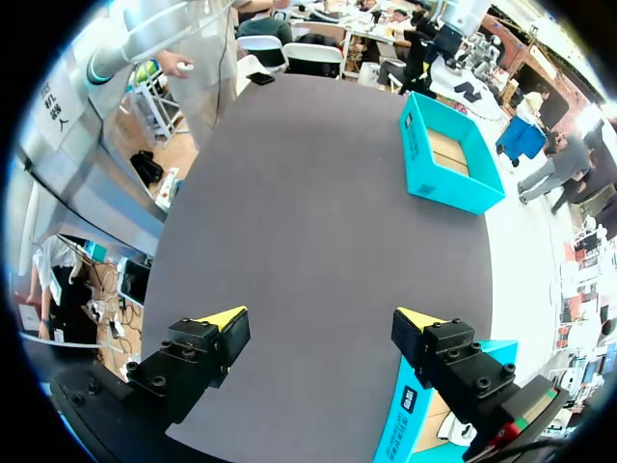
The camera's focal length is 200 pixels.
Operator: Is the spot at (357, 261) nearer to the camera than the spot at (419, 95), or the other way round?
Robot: the spot at (357, 261)
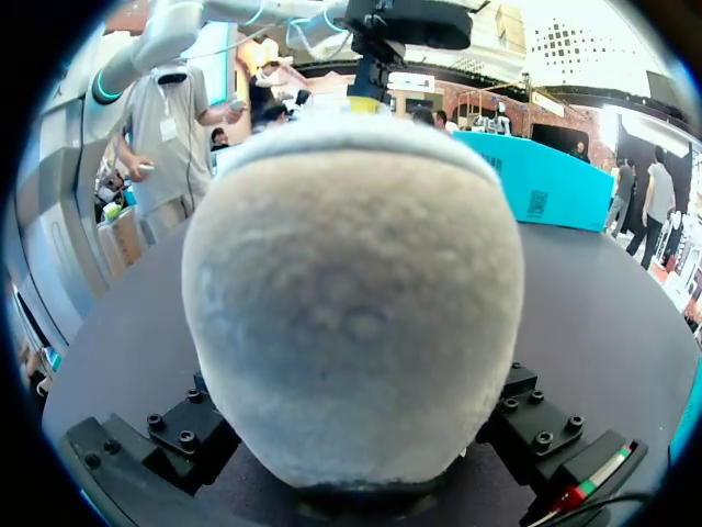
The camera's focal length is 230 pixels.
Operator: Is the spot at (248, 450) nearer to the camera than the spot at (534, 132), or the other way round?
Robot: the spot at (248, 450)
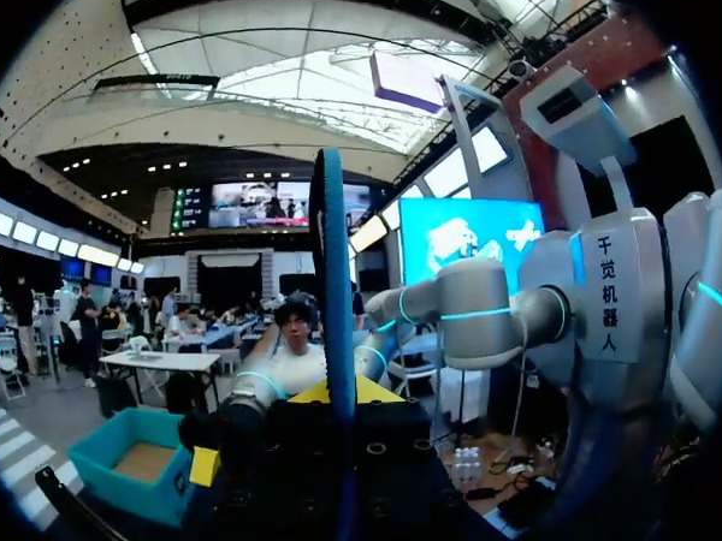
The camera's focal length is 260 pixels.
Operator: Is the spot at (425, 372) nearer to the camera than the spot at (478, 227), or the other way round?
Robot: the spot at (478, 227)
